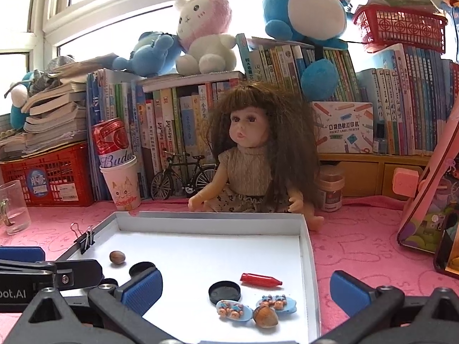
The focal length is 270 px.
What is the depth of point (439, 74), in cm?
40.5
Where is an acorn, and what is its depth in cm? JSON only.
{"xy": [266, 316], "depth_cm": 22.0}
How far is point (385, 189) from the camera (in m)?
0.468
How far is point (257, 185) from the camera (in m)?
0.430
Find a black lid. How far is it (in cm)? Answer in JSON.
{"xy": [224, 291], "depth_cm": 26.9}
